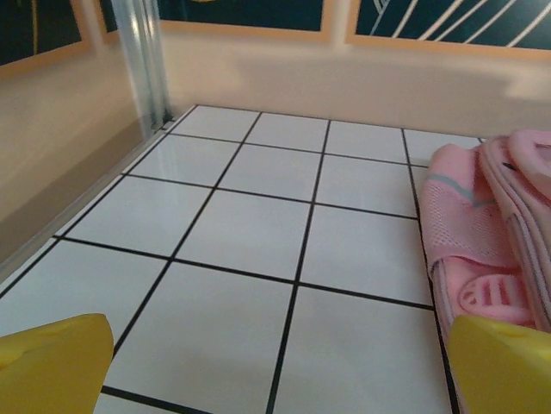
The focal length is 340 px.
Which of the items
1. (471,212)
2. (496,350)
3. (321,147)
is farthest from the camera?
(321,147)

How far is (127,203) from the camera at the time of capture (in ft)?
1.052

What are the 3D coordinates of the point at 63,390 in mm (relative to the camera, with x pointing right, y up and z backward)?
(-48, -41, -77)

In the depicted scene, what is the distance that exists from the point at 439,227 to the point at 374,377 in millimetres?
117

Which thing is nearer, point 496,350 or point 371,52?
point 496,350

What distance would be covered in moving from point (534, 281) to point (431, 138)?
30.2 cm

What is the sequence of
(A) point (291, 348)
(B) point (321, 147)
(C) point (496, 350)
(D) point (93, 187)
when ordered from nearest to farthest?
(C) point (496, 350)
(A) point (291, 348)
(D) point (93, 187)
(B) point (321, 147)

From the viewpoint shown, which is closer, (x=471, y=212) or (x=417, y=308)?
(x=417, y=308)

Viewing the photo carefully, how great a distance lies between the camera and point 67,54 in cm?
35.7

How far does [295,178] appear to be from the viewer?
1.183ft

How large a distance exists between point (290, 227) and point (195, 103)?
0.305m

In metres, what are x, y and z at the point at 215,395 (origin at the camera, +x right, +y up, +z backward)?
(-0.032, -0.103, -0.188)

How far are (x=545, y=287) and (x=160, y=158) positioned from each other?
357mm

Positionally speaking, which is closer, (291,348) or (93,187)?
(291,348)

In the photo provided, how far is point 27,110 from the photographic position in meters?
0.318

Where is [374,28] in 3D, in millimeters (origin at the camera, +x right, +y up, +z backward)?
(120, 217, -405)

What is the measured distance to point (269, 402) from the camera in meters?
0.186

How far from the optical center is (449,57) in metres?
0.406

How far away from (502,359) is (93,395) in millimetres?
100

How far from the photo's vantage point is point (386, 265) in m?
0.268

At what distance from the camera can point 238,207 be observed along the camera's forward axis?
32.1 centimetres

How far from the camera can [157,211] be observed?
1.025 ft

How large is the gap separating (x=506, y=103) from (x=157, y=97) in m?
0.470
